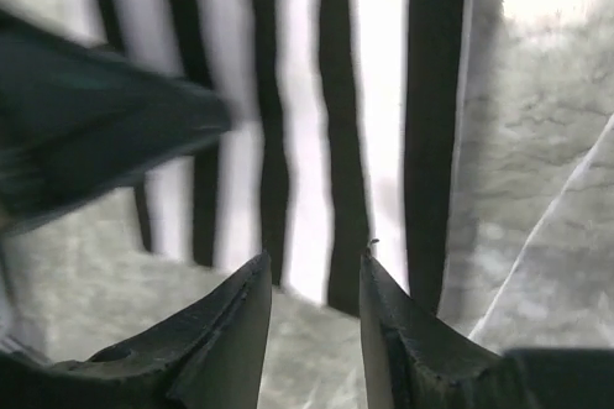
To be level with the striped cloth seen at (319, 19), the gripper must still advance 9.4 cm.
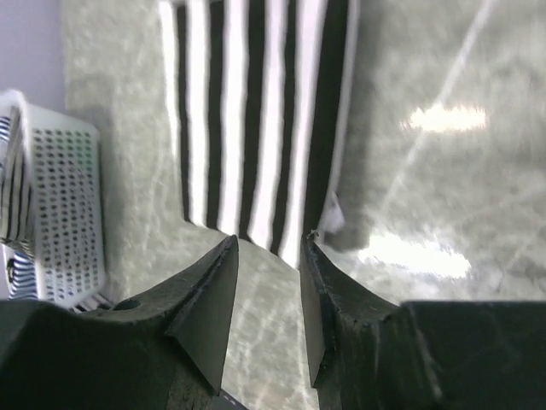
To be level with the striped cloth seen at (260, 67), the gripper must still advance 15.1 cm.
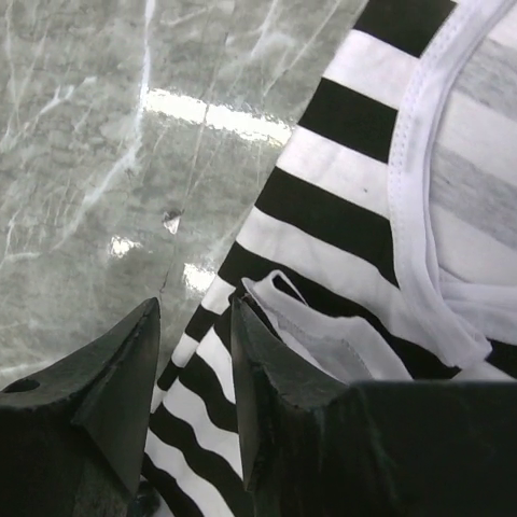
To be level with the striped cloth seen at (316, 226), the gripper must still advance 4.6 cm.
